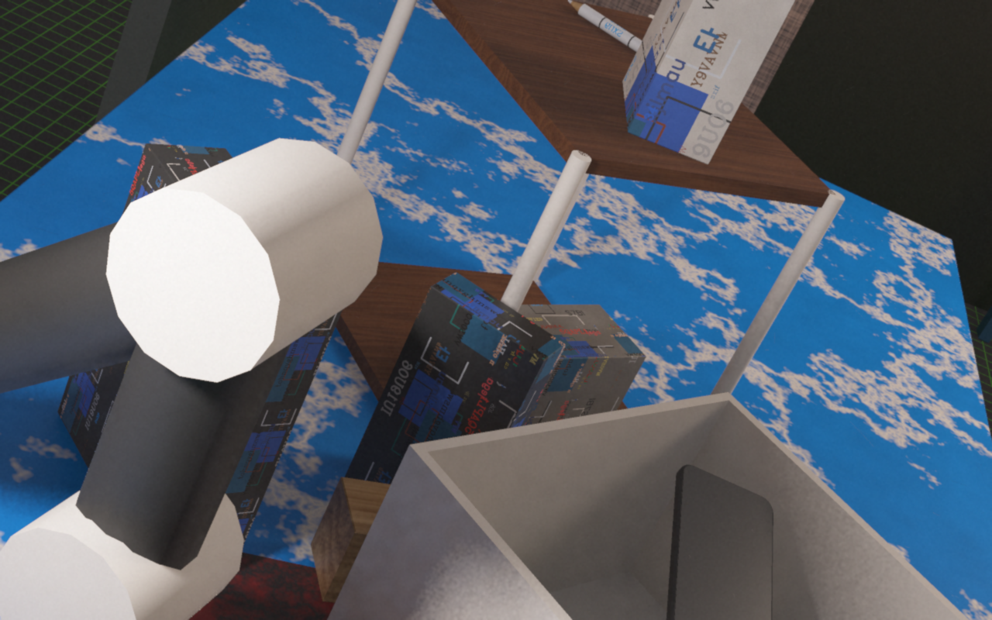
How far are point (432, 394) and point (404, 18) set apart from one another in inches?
13.13

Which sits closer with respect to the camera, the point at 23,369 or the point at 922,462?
the point at 23,369

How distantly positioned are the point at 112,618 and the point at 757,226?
4.133 feet

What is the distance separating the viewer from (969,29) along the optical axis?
391.7 centimetres

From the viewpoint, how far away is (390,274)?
55.00 inches

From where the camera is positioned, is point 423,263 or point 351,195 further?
point 423,263

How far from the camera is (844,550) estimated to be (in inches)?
41.19

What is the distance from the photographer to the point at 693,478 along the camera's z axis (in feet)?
3.40

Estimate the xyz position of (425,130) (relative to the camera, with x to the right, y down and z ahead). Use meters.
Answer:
(-0.077, -0.196, 1.718)

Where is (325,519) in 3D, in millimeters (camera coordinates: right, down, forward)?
(-114, 140, 1051)

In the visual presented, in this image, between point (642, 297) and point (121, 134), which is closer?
point (121, 134)

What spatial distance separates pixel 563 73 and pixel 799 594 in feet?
1.35

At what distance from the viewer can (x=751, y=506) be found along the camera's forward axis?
41.11 inches

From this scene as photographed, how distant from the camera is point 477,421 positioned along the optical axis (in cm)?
108.0

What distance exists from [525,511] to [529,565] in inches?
2.71

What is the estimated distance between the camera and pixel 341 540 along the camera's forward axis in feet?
3.34

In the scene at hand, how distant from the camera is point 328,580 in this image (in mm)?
1025
